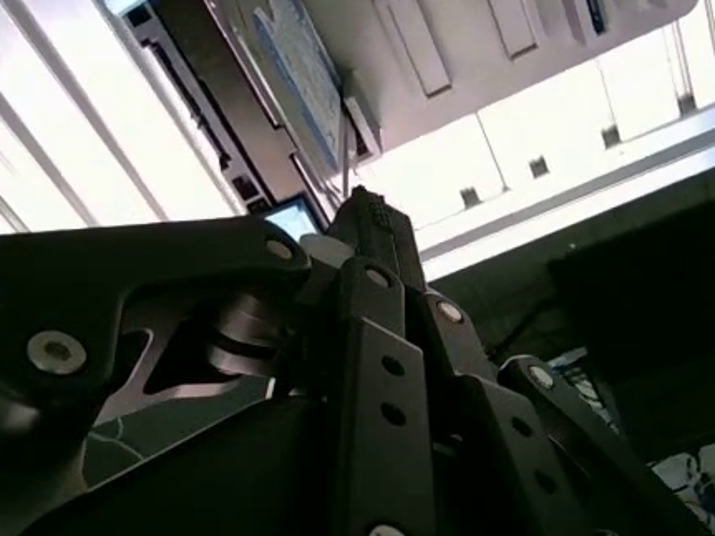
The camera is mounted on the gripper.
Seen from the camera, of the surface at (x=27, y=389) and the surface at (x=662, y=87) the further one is the surface at (x=662, y=87).
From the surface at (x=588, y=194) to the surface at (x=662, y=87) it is 6.6 cm.
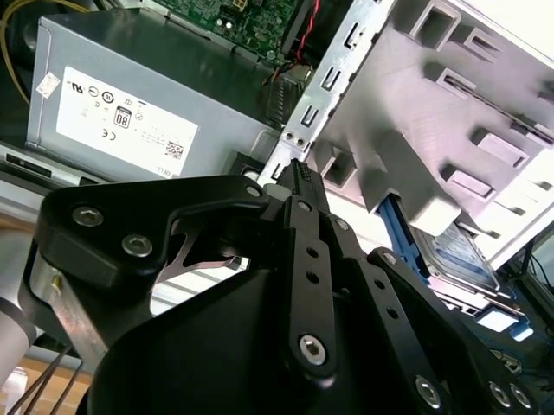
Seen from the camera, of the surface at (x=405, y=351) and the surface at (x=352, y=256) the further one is the surface at (x=352, y=256).
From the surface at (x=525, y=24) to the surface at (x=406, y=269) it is 31.4 cm.
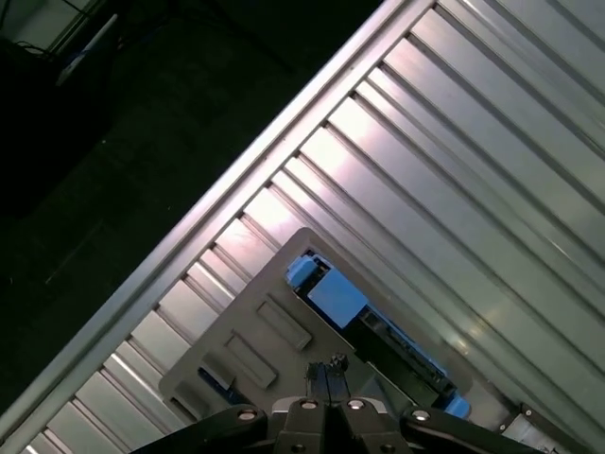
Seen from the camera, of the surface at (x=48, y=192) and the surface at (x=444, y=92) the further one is the surface at (x=48, y=192).
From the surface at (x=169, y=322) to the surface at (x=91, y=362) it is 8.4 cm.
